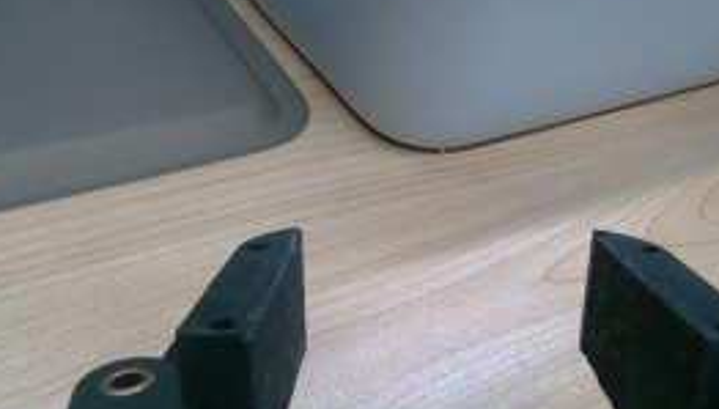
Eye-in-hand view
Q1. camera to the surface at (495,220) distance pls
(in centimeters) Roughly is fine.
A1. about 19 cm

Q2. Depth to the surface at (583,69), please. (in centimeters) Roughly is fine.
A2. about 21 cm

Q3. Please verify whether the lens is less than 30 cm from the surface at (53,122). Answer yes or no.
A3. yes

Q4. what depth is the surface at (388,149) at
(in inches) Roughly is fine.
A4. about 8 in

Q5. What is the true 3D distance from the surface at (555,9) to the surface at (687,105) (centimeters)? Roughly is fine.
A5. about 13 cm

